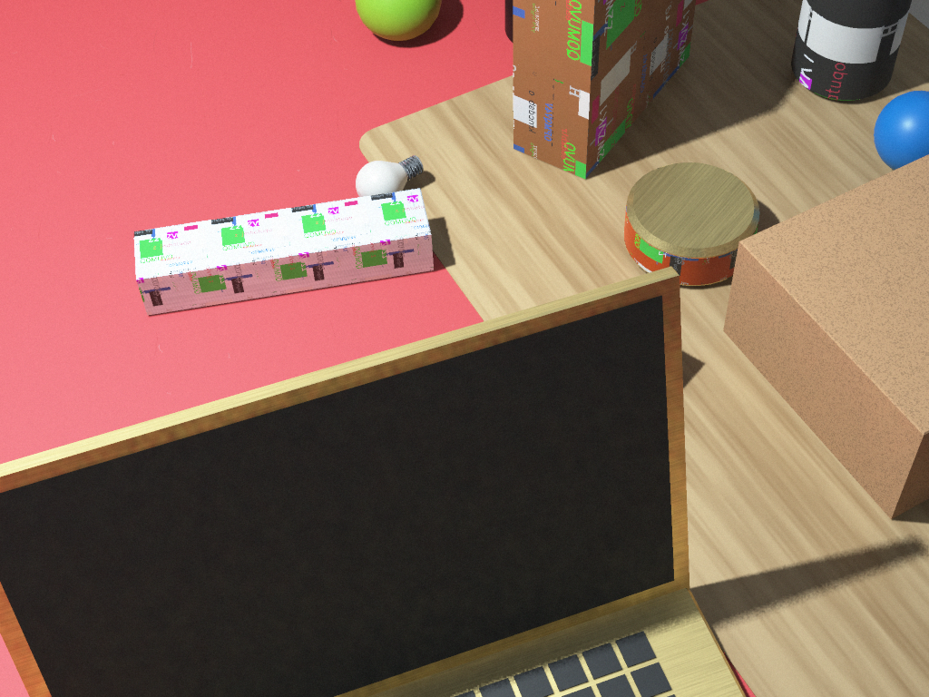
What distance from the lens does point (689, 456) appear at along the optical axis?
82.3cm

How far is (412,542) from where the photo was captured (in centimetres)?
67.2

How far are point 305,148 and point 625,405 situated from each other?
41.6 centimetres

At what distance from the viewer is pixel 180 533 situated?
624 mm

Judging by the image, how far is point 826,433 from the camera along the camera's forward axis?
0.817 m

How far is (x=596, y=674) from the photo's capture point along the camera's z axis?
28.53 inches

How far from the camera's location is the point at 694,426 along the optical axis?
837 millimetres

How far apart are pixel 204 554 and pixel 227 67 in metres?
0.522

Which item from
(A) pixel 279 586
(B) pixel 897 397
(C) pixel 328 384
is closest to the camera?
(C) pixel 328 384

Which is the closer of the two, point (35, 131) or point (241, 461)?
point (241, 461)

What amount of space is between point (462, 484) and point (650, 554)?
0.127m

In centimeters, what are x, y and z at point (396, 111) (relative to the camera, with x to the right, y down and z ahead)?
(-4.9, -17.2, 102.0)

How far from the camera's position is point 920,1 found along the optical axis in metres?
2.028

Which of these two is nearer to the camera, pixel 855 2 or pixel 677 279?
pixel 677 279

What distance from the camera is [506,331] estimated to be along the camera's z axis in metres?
0.622

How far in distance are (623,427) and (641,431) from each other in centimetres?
1.1

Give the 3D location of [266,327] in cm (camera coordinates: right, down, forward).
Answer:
(-12.6, -1.4, 89.6)
